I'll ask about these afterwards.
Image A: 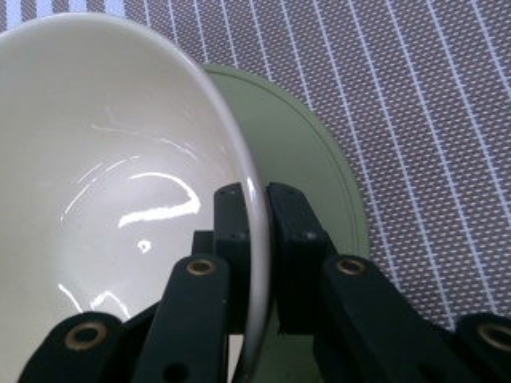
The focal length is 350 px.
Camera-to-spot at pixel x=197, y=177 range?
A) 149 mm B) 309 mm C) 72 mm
A
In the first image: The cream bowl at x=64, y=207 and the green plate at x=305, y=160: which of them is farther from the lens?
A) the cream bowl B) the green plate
A
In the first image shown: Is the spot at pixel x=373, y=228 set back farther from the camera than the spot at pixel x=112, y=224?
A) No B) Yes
A
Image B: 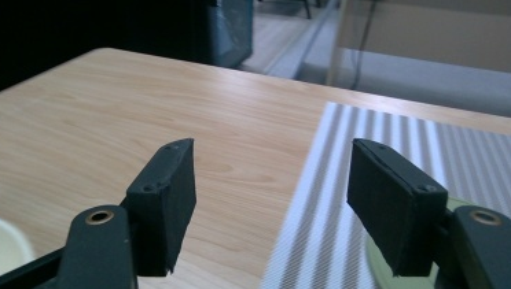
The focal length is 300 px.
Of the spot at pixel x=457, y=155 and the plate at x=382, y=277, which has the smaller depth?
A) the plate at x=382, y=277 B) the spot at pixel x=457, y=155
A
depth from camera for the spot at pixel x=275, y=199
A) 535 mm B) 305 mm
B
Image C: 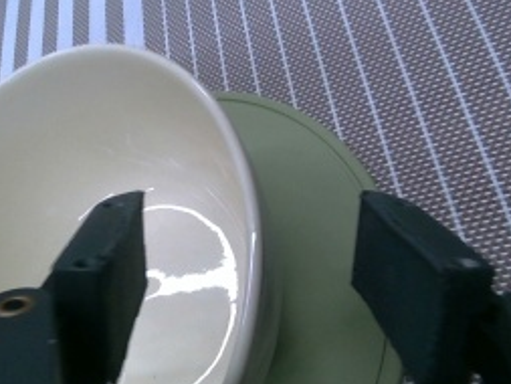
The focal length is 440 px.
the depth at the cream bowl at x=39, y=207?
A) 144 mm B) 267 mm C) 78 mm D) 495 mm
A
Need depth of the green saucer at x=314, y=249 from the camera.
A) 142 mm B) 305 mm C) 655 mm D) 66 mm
A
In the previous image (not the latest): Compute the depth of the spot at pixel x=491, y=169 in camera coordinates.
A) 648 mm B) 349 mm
B
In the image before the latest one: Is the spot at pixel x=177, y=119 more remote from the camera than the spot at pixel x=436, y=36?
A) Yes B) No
B
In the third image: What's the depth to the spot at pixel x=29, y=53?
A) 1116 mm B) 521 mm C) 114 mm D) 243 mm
D
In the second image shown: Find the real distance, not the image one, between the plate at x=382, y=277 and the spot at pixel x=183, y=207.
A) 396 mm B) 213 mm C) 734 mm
B
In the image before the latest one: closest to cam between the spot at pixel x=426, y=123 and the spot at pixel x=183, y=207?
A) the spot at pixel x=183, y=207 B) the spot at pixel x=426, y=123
A
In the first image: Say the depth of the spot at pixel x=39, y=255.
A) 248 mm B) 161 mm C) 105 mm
B
